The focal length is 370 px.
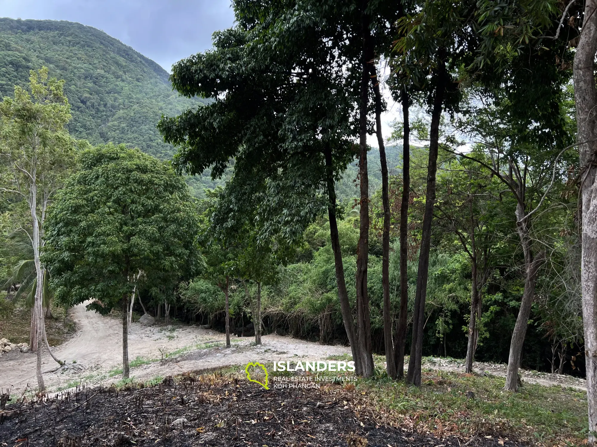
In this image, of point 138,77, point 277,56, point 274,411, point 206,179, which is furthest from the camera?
point 138,77

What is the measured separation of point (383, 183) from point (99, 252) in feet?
23.4

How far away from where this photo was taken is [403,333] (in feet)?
21.6

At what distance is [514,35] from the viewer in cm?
423

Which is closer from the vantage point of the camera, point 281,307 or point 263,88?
point 263,88

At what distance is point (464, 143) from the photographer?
877 cm

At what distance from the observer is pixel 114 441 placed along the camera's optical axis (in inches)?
134

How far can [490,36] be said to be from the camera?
4.14 meters

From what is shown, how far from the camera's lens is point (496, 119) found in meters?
8.27

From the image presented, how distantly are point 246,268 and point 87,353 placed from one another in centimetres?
1341

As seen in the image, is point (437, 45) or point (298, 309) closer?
point (437, 45)

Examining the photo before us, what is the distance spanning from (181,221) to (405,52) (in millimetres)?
8009

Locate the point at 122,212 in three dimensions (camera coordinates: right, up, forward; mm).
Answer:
(-4978, 325, 10375)

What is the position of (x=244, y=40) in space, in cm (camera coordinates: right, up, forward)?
(-110, 370, 738)

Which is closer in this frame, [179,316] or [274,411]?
[274,411]

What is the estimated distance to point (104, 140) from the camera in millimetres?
44281

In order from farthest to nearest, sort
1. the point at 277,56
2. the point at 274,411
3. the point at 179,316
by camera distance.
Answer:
the point at 179,316 > the point at 277,56 > the point at 274,411

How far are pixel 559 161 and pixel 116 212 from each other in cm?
1072

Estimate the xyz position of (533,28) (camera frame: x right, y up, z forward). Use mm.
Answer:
(2633, 2182, 4102)

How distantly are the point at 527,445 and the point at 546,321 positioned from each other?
614 cm

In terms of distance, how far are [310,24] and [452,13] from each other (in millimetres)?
2038

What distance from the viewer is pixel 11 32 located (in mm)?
69938

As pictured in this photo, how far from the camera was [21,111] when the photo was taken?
36.6 ft
